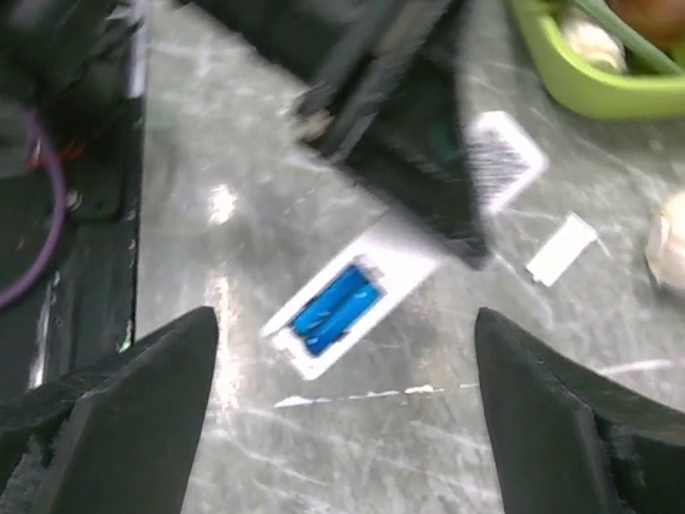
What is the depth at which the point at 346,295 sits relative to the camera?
262mm

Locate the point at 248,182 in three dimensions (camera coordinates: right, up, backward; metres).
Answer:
(-0.077, 0.061, -0.463)

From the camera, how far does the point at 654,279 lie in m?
0.42

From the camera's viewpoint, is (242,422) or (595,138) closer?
(242,422)

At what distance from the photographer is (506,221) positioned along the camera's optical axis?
1.452 ft

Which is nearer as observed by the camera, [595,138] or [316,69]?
[316,69]

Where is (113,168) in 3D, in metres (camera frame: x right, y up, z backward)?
(-0.187, 0.072, -0.462)

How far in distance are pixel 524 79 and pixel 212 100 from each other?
0.903ft

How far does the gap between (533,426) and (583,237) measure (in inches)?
14.87

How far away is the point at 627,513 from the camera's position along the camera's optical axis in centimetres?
6.2

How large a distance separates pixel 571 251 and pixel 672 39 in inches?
7.11

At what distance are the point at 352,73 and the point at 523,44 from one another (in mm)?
343

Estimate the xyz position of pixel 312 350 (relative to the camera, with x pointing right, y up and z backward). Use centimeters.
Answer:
(-1.4, -4.4, -26.5)

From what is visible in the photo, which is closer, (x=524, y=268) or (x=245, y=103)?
(x=524, y=268)

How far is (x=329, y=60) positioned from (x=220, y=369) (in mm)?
262

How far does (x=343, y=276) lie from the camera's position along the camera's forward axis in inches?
10.23

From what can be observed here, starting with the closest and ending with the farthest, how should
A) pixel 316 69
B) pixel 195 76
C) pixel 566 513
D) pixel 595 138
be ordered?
pixel 566 513, pixel 316 69, pixel 595 138, pixel 195 76

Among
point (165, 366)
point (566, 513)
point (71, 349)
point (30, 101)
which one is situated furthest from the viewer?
point (71, 349)

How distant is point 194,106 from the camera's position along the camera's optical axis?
1.609 feet

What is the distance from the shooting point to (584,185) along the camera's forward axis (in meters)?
0.45

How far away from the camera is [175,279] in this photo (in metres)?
0.44

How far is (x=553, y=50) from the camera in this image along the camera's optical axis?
16.23 inches

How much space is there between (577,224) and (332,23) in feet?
0.96
